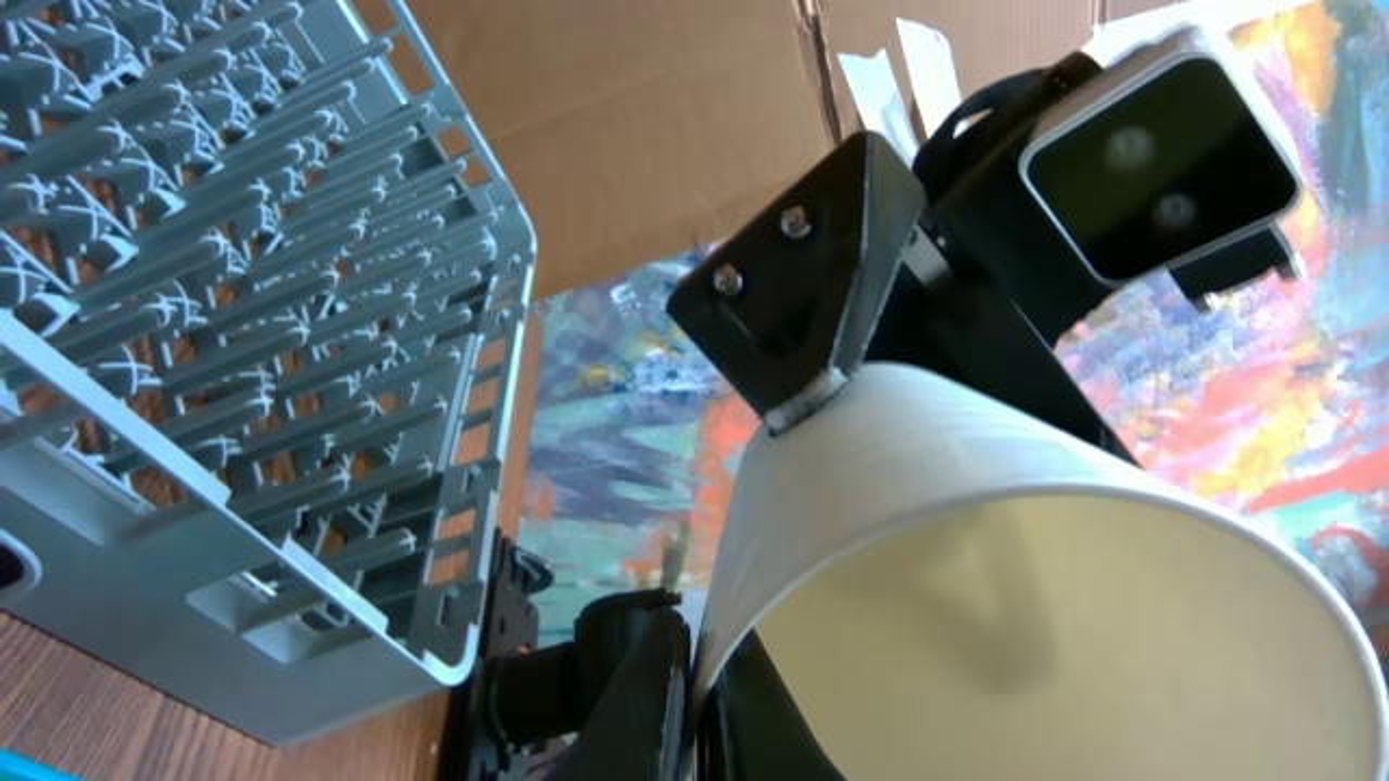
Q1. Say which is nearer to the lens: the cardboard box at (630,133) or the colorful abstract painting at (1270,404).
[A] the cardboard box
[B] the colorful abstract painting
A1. A

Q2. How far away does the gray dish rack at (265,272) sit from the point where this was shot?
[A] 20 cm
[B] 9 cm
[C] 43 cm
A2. C

